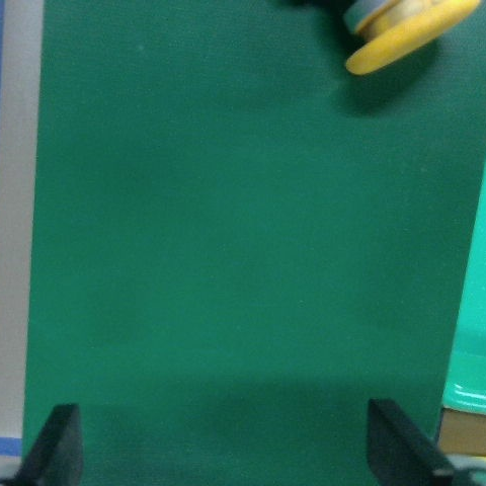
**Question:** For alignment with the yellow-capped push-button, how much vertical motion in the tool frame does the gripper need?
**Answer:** Approximately 4.7 in up.

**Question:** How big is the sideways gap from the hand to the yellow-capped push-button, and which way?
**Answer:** For the yellow-capped push-button: 1.8 in right.

